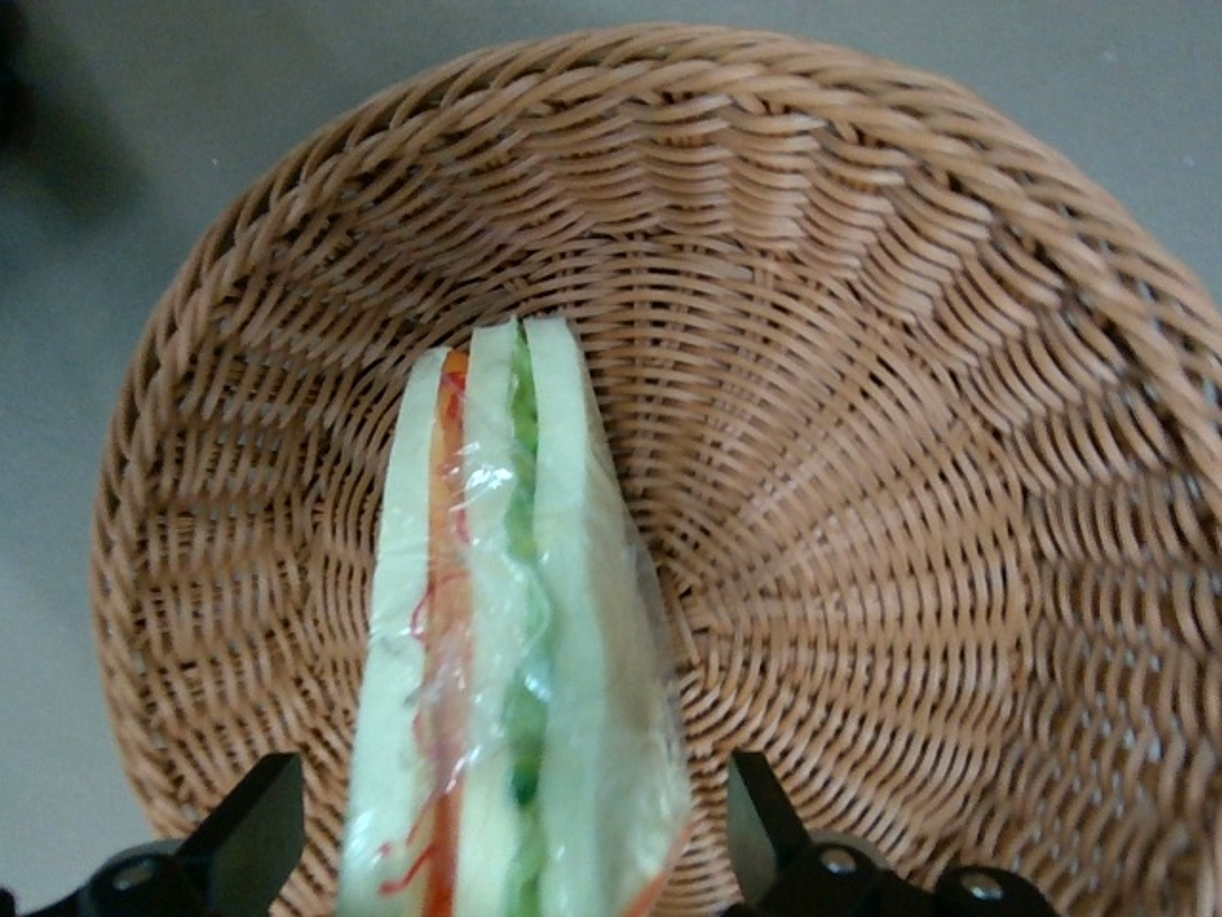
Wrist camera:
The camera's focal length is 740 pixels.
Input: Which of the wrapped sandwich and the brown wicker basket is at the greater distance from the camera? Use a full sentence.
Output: Of the wrapped sandwich and the brown wicker basket, the one with the larger depth is the brown wicker basket.
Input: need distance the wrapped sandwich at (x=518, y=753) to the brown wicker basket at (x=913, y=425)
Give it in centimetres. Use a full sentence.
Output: The straight-line distance between the wrapped sandwich at (x=518, y=753) and the brown wicker basket at (x=913, y=425) is 12.8cm.
